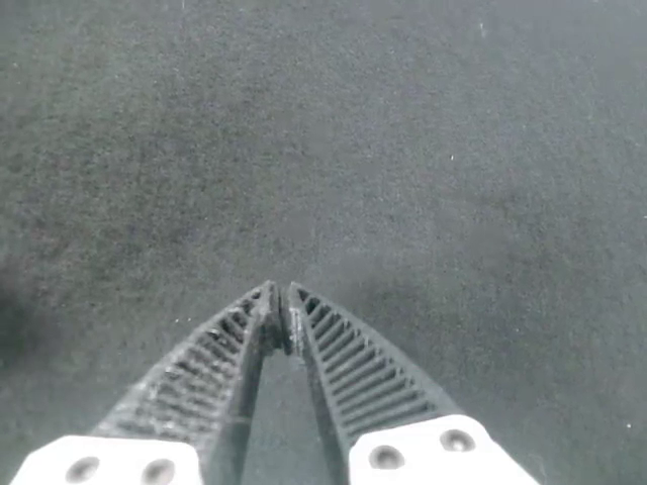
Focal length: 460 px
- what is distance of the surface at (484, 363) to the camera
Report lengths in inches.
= 7.2
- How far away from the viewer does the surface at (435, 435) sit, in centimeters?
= 7.7
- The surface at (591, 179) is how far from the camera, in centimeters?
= 22.6
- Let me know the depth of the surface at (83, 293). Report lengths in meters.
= 0.172
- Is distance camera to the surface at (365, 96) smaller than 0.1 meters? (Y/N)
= N.
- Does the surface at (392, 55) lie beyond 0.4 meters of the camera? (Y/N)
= N.
